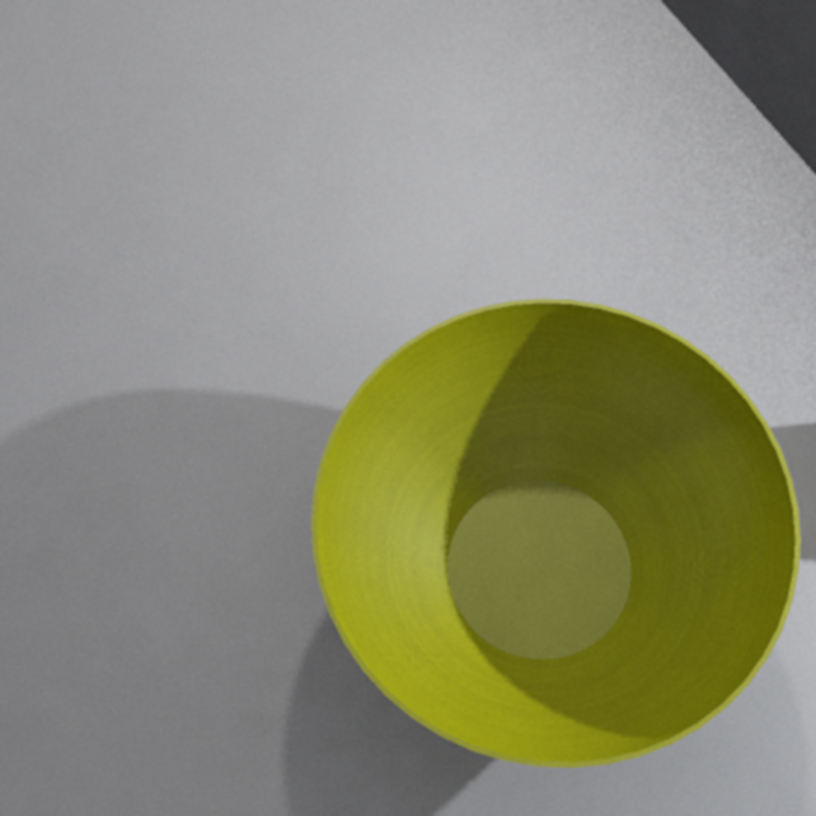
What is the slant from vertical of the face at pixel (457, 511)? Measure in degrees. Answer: 46
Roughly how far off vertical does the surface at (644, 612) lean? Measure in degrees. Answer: 44
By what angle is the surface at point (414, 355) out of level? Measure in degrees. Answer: 74
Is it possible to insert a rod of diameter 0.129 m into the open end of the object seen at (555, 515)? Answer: yes
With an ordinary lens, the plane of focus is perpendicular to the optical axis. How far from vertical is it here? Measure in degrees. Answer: 67
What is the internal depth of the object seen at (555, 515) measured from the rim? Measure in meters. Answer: 0.082
